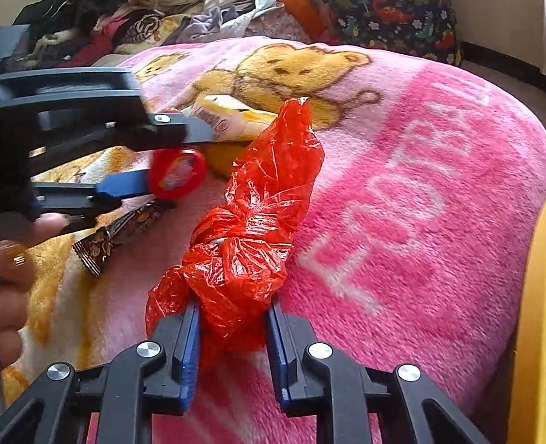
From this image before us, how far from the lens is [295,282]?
0.148m

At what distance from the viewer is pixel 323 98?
240mm

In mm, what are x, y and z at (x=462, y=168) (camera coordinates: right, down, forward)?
(121, -33, 158)

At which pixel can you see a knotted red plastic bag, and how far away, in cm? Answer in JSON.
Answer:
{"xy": [250, 232], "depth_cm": 12.4}

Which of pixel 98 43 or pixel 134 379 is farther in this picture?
pixel 98 43

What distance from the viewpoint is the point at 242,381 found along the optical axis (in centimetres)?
12.0

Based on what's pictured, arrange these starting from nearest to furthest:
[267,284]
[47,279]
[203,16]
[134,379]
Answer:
[134,379], [267,284], [47,279], [203,16]

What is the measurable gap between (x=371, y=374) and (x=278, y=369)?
2.8 cm

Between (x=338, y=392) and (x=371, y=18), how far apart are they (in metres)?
1.120

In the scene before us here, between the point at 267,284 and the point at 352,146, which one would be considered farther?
the point at 352,146

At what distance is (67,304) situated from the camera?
172 mm

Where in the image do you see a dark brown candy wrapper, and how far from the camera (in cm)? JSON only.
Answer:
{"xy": [120, 237], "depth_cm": 18.6}

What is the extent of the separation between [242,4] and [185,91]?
117.5 centimetres

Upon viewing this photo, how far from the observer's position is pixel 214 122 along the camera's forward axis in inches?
7.90

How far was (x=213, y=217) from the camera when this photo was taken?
0.431 ft

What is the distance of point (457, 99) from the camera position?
189 millimetres

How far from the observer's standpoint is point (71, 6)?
3.288ft

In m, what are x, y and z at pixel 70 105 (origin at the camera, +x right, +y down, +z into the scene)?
(-0.072, -0.043, 0.083)

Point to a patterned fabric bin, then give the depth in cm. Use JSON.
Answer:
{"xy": [396, 14], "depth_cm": 75.0}

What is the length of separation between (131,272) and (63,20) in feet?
5.626

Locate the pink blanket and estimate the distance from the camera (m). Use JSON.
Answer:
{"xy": [405, 217], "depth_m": 0.154}
